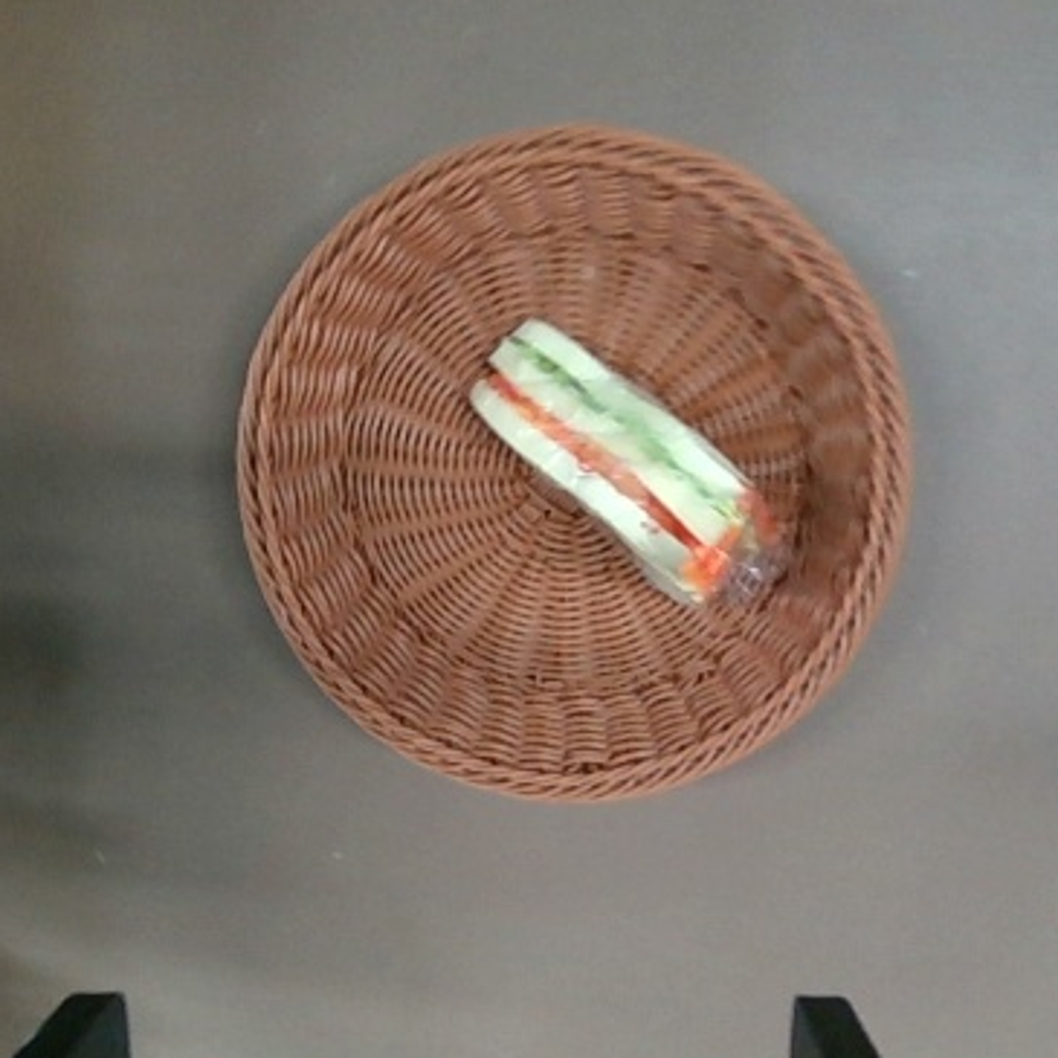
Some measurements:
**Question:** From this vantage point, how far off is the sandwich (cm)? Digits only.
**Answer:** 43.9

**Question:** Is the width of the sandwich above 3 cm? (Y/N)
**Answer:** Y.

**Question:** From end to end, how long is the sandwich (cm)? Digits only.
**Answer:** 16.6

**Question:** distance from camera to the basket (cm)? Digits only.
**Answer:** 55.1

